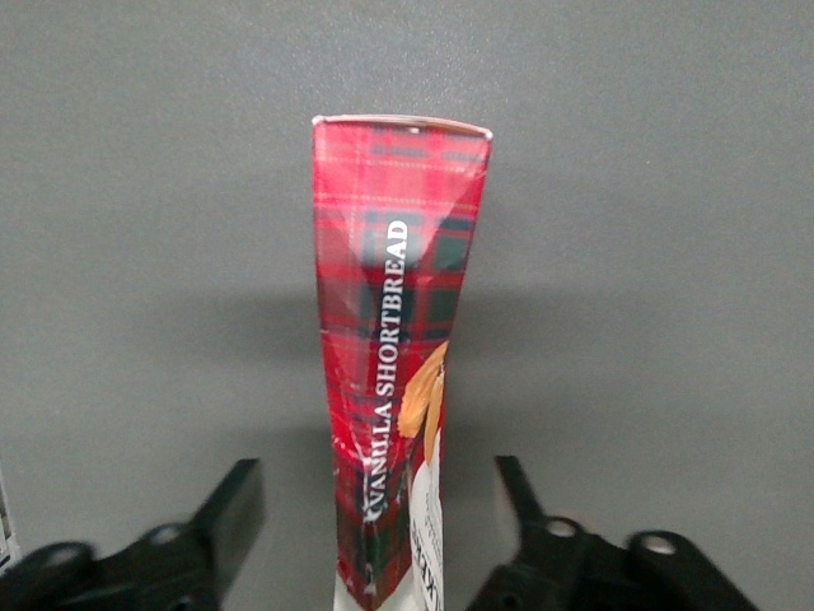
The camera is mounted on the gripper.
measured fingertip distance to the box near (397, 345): 68 mm
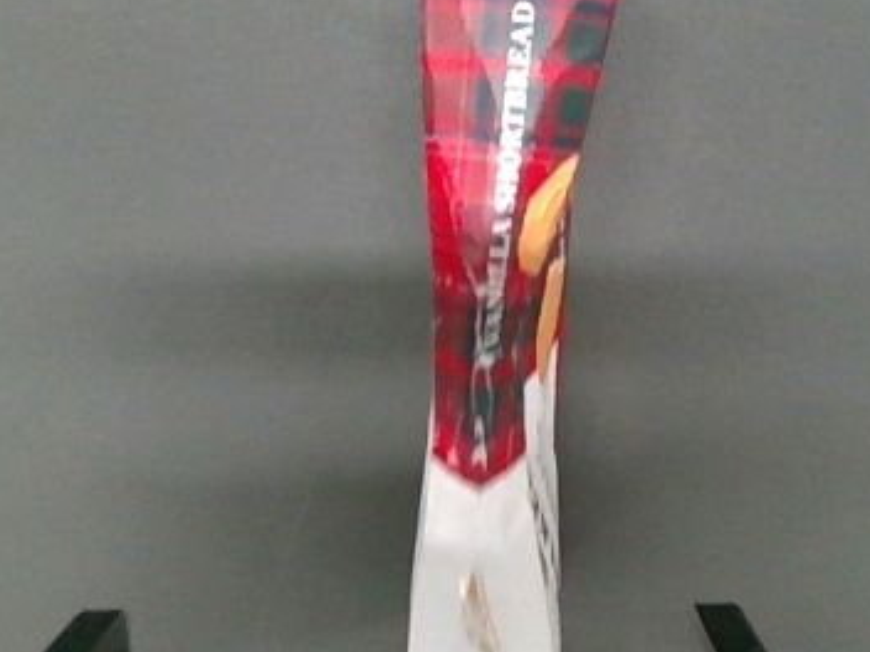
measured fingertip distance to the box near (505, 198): 80 mm
